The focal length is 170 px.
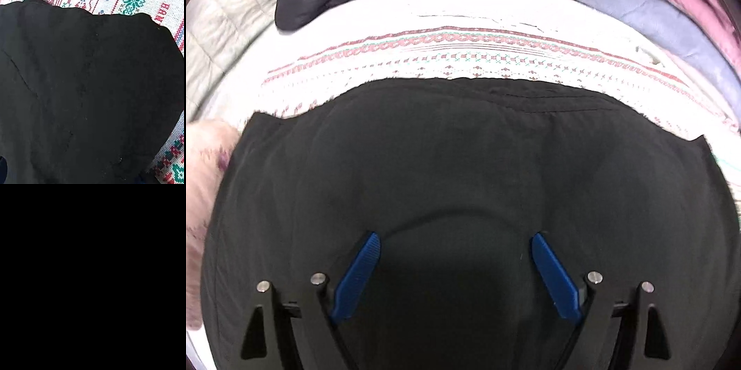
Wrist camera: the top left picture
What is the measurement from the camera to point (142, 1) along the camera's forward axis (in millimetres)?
106

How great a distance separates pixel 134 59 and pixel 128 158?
0.051 metres

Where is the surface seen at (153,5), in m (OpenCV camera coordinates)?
(0.043, -0.058, 0.100)

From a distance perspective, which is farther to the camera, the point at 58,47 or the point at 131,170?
the point at 58,47

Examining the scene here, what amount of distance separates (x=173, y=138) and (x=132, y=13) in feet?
0.287

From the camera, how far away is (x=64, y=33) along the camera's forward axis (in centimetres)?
11.5

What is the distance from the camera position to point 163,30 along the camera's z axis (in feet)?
0.274

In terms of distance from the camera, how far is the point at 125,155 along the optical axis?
84 mm

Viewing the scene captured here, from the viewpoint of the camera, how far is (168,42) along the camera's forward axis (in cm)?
8.1

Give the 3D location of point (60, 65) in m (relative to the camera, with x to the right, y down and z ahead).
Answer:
(-0.022, -0.019, 0.117)

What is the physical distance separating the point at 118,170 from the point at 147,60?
0.059 meters

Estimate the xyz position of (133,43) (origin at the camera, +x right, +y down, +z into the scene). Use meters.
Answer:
(0.022, -0.025, 0.086)

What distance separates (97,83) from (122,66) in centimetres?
1.8

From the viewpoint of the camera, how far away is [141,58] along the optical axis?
8.4cm

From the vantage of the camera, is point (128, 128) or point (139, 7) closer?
point (128, 128)

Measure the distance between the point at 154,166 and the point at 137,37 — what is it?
7.9 centimetres

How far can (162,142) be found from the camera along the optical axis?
0.081 meters

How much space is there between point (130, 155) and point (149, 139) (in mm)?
13

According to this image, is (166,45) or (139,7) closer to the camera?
(166,45)

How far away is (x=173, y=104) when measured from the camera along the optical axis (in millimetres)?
77

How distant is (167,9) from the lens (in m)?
0.092
